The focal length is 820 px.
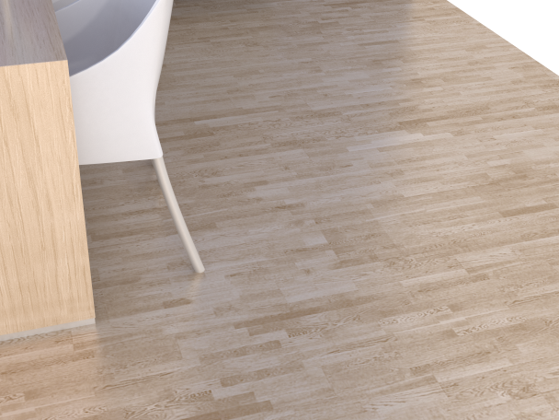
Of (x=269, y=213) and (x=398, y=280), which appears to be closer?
(x=398, y=280)

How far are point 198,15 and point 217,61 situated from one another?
0.56 metres

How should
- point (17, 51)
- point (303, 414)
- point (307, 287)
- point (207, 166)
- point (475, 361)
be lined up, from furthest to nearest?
point (207, 166)
point (307, 287)
point (475, 361)
point (303, 414)
point (17, 51)

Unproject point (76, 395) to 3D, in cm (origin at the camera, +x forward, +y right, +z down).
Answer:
(187, -46, 42)

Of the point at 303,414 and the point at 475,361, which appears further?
the point at 475,361

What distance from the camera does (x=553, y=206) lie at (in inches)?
102

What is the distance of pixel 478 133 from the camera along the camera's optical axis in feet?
9.78

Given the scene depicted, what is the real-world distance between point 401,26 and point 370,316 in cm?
211

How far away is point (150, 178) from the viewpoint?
2.65 m

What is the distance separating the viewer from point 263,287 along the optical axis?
2207 mm

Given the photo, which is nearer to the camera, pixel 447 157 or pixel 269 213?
pixel 269 213

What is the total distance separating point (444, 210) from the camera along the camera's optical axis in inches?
100

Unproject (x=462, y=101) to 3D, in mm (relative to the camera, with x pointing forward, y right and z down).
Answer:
(3192, 719, -424)

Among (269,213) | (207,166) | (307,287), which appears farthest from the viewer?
(207,166)

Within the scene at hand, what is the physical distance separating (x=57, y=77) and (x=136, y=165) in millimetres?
1039

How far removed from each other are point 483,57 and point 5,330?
95.2 inches

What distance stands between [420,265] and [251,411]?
71cm

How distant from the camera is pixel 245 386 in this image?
1911mm

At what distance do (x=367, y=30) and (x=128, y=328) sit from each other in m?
2.22

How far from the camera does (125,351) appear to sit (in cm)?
199

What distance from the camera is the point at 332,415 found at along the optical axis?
1847 mm

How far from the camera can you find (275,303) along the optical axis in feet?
7.07

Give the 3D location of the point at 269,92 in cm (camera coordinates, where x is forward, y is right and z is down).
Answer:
(321, -4, -46)
